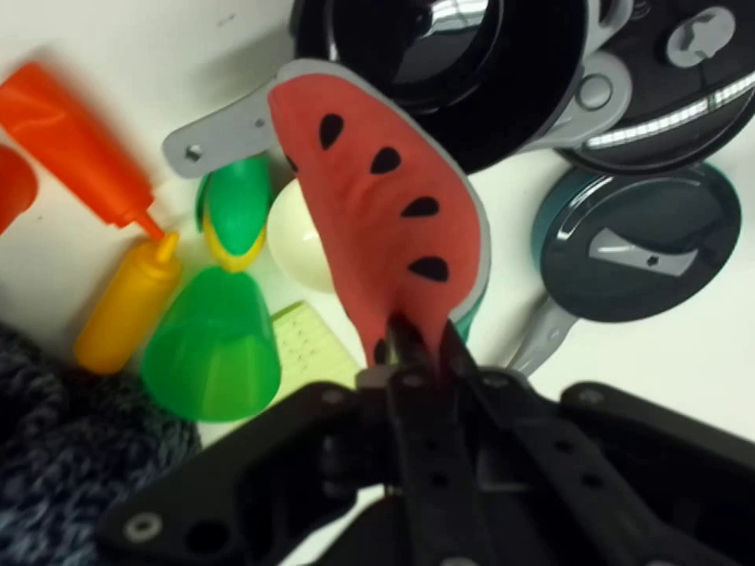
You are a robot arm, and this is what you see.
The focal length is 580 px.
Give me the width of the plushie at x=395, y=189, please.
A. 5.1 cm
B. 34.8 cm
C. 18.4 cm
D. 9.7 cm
A. 5.1 cm
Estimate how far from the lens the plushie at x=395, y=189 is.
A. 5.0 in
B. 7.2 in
B. 7.2 in
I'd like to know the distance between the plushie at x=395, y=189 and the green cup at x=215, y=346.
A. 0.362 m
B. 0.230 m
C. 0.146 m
B. 0.230 m
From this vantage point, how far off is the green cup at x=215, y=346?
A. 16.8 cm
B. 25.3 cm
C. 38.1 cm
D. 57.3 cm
C. 38.1 cm
